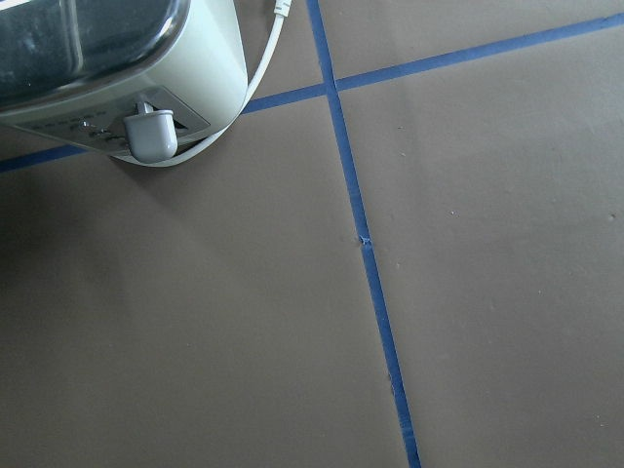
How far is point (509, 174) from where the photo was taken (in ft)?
1.245

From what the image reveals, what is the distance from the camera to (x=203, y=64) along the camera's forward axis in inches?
10.11

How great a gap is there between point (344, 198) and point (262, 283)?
10.1 cm

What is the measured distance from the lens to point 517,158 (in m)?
0.379

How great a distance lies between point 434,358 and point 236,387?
17.2cm

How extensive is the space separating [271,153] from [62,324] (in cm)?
23.5

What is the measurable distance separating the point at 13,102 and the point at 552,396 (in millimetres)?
432

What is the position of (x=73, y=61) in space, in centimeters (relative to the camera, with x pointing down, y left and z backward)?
(-8.0, 10.9, -20.6)

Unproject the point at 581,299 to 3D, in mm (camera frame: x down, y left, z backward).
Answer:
(53, -226, -380)

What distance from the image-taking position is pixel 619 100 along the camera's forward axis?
374 mm

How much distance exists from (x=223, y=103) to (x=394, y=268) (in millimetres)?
191

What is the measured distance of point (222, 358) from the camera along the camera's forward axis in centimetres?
39.2

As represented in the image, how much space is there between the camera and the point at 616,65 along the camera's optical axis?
37.3cm

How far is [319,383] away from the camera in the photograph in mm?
390

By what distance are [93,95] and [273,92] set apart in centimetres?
18.8

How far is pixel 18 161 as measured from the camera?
0.393m

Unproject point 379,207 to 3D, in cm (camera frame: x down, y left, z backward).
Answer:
(-2.5, -5.7, -38.4)

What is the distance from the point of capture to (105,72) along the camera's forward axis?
0.209m
